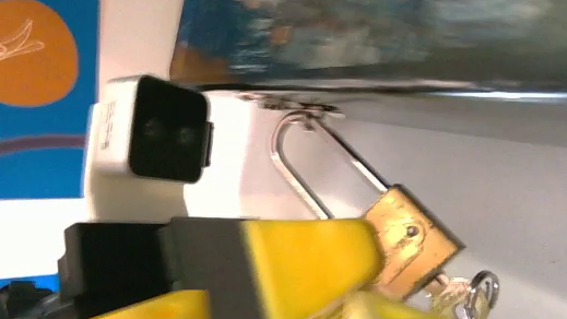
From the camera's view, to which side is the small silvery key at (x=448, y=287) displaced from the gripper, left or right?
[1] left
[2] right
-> 2
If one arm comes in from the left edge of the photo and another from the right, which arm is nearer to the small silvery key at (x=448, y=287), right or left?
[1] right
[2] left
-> 1
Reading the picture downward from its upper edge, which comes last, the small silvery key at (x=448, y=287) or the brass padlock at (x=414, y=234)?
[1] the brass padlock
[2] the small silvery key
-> 2
